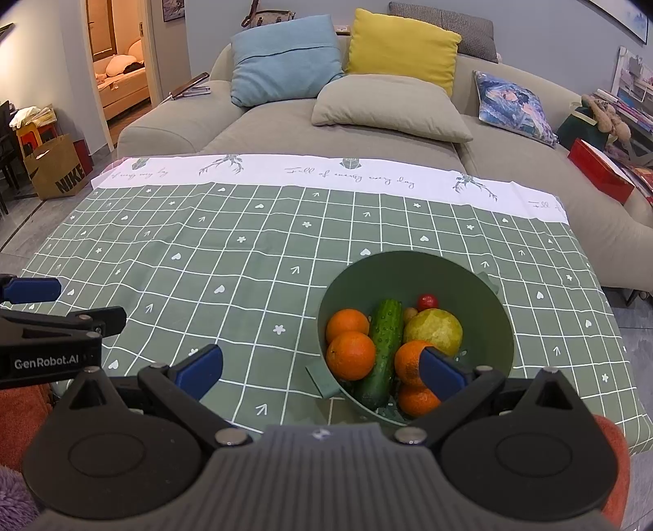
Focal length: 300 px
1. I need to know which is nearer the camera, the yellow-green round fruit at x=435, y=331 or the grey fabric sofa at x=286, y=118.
the yellow-green round fruit
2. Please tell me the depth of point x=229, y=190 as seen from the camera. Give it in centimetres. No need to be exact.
~57 centimetres
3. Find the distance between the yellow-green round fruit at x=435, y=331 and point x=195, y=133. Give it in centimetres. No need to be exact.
~85 centimetres
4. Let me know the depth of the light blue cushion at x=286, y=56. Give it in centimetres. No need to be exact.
~94 centimetres
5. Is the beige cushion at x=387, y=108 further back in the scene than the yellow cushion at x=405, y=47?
no
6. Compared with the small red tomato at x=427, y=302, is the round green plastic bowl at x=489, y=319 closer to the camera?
yes
